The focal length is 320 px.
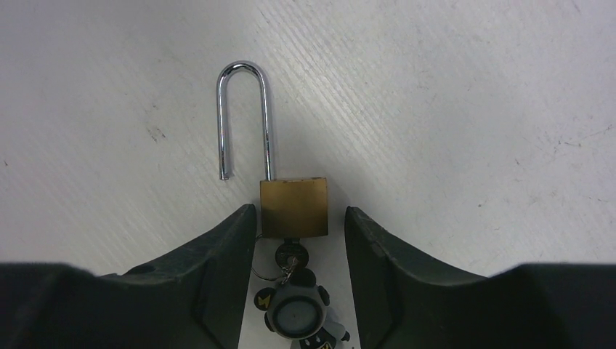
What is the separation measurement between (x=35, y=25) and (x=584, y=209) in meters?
0.27

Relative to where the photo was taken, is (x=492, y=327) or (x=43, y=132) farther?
(x=43, y=132)

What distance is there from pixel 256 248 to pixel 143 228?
55 mm

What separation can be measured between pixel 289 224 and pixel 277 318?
0.132 ft

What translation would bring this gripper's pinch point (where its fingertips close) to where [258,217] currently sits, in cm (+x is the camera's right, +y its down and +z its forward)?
(-1.9, 0.3, 0.2)

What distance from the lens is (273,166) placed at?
0.15 metres

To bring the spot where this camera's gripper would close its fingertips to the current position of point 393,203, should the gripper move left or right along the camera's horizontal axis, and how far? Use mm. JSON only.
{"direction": "right", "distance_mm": 45}

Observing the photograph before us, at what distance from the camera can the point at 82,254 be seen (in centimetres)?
15.4

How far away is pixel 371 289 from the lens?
0.09 meters

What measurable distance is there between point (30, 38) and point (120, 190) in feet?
0.26

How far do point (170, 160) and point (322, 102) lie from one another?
76 mm

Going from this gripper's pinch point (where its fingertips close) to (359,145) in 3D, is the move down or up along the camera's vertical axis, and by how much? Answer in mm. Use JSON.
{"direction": "up", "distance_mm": 31}

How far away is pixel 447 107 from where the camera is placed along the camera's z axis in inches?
5.65

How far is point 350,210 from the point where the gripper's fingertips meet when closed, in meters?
0.03

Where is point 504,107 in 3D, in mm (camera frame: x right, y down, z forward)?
(91, -31, 143)

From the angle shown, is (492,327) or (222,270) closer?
(492,327)

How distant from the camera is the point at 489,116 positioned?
0.14m

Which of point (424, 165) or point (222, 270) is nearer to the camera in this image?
point (222, 270)

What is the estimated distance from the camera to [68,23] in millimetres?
140

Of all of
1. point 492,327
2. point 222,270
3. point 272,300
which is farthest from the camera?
point 272,300

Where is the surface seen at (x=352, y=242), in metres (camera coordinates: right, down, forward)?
(0.019, 0.027, 0.125)

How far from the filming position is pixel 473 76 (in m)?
0.14

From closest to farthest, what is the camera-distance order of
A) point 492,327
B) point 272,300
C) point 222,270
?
point 492,327 < point 222,270 < point 272,300

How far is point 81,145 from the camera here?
5.79 inches

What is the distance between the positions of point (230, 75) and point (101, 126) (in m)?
0.07

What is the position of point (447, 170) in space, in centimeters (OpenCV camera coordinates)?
(6.7, -0.2, 14.7)

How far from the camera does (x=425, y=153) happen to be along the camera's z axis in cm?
14.6
